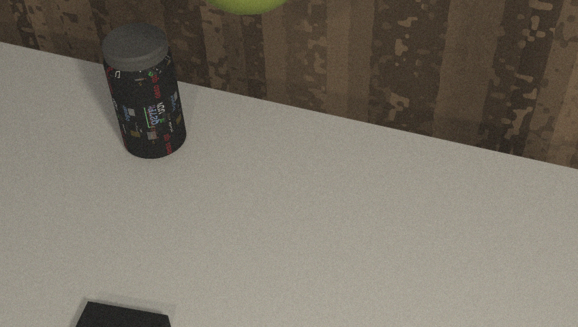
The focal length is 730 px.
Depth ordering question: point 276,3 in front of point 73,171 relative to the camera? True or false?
True.

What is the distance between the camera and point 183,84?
Around 80.9 centimetres.

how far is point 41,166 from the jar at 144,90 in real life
Around 14.8 centimetres.

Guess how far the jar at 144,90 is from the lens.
Around 65.9 centimetres.

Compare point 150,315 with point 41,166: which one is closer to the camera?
Point 150,315.

